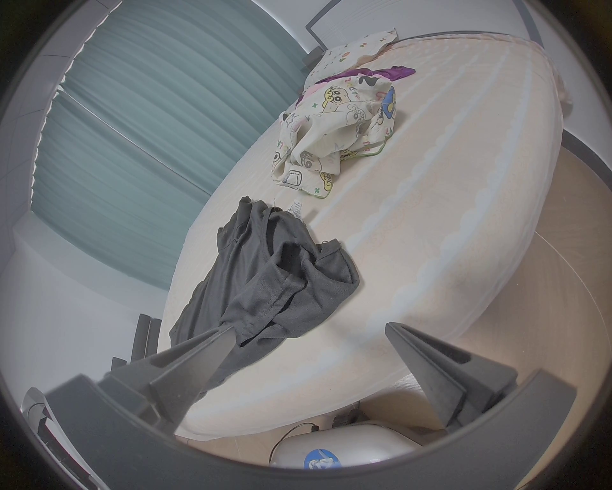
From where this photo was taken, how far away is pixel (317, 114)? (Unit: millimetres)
Approximately 177 mm.
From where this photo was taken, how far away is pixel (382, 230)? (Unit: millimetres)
Approximately 156 mm.
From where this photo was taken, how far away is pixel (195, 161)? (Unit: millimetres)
Approximately 1286 mm.
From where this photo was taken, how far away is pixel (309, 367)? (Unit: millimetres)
Approximately 136 mm.
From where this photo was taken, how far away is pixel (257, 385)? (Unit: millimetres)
Approximately 157 mm.
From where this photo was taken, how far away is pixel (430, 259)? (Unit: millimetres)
Approximately 114 mm.
